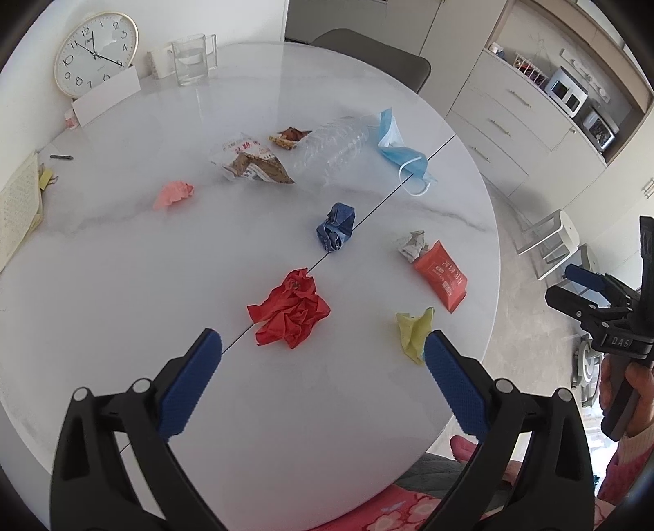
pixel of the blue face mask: [399, 153]
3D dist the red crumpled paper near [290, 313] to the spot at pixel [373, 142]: 34 cm
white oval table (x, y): [123, 286]
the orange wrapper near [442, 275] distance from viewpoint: 28 cm
